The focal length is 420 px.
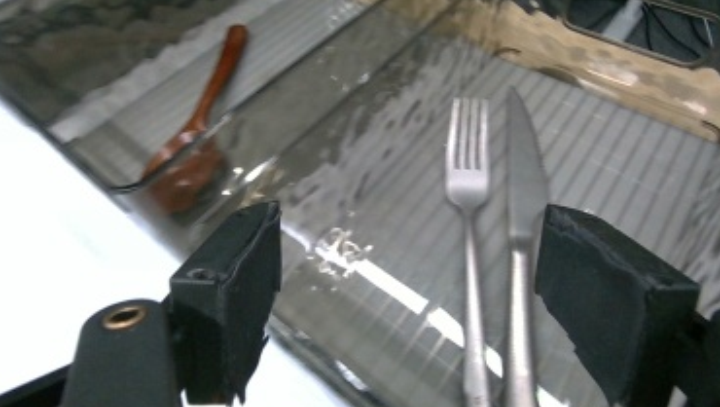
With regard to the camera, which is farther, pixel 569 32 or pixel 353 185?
pixel 569 32

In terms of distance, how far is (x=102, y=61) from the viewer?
27.5 centimetres

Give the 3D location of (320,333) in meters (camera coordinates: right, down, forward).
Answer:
(-0.019, 0.062, 0.201)

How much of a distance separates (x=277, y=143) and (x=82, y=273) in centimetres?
12.7

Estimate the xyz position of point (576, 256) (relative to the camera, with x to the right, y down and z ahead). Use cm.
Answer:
(4.4, 1.1, 8.5)

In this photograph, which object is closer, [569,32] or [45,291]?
[45,291]

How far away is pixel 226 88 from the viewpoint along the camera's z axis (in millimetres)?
295

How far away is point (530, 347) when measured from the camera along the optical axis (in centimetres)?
18.6

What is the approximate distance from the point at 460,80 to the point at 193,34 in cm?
20.2

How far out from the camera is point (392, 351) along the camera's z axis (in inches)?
7.61

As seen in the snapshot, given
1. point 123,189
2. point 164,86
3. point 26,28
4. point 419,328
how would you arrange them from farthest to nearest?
point 164,86 → point 26,28 → point 419,328 → point 123,189

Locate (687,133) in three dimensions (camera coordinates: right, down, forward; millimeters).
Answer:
(198, -42, 250)

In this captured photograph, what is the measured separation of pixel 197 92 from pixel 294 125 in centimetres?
12.4

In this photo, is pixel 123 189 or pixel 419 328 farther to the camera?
pixel 419 328

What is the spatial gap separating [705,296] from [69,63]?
13.44 inches

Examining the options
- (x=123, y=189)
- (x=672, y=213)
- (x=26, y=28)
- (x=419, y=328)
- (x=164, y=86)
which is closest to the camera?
(x=123, y=189)

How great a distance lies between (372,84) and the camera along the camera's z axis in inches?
7.54

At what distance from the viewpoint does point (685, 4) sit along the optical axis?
0.723ft

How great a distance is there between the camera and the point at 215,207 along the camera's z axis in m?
0.20

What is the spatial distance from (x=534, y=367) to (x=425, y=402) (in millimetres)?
50

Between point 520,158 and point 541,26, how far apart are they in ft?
0.32

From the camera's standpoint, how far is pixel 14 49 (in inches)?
9.20

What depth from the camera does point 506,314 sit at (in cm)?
19.6
